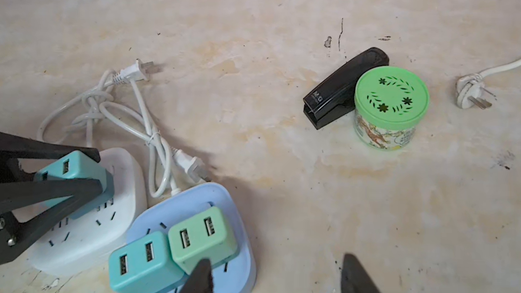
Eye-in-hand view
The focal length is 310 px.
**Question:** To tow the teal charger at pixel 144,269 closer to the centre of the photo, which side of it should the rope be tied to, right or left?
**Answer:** Right.

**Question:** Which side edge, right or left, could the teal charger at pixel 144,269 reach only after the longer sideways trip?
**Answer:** Right.

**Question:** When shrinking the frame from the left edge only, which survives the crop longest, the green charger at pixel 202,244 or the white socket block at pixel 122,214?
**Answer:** The green charger.

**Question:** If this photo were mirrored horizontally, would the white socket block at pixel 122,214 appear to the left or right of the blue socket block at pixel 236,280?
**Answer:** Right.

